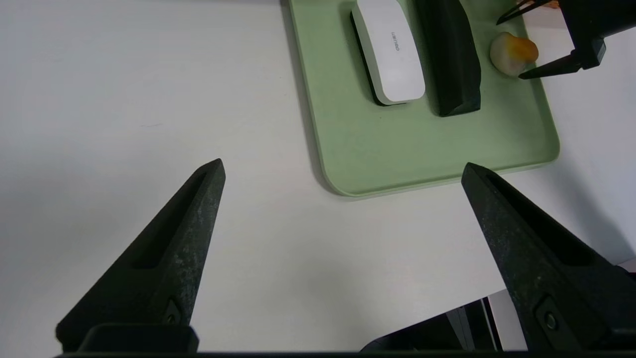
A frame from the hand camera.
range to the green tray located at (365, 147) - 13.9 in
